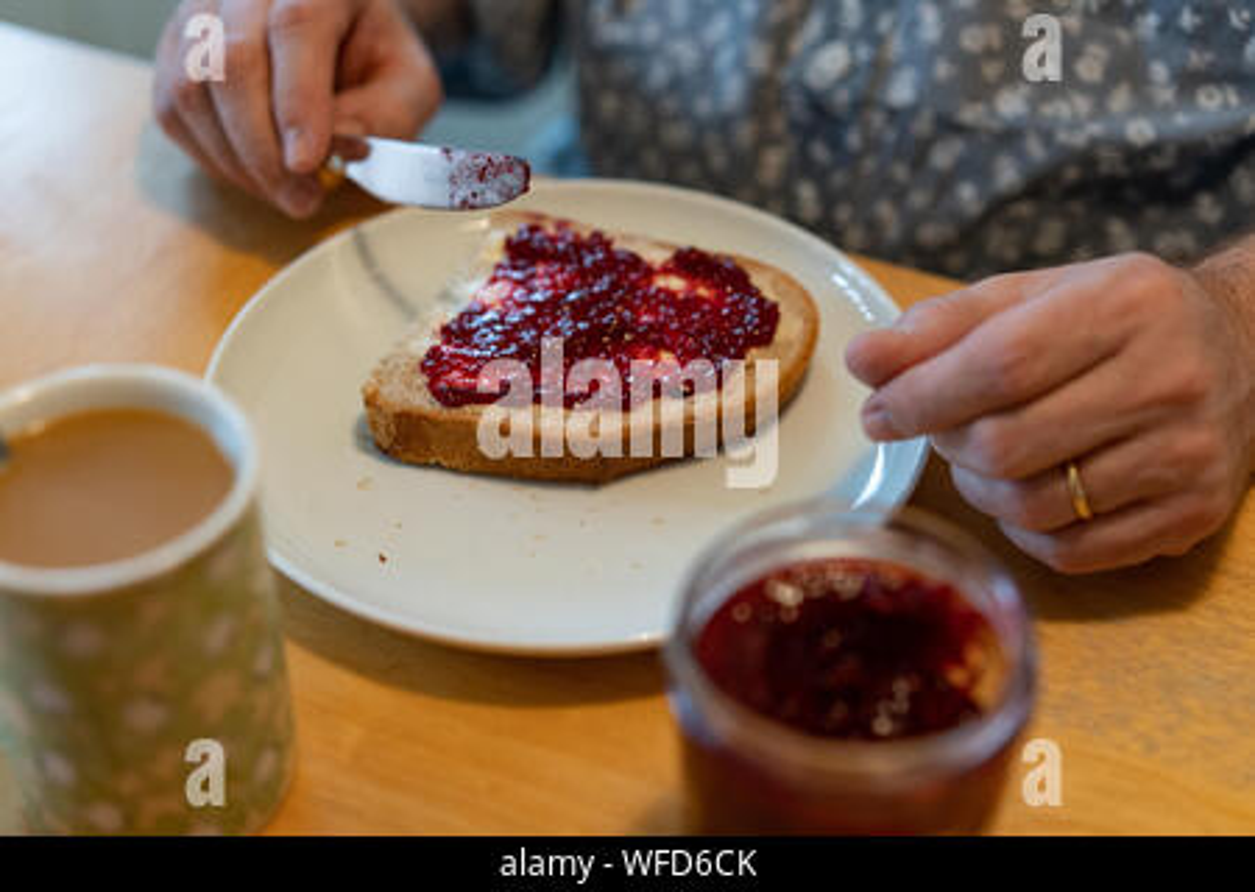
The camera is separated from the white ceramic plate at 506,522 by 55.1 cm.
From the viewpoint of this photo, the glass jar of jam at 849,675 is 43.1 cm away.
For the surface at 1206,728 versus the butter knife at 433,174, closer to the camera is the surface at 1206,728.
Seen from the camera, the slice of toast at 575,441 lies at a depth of 56.2 cm.
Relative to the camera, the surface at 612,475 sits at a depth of 56.8 cm.
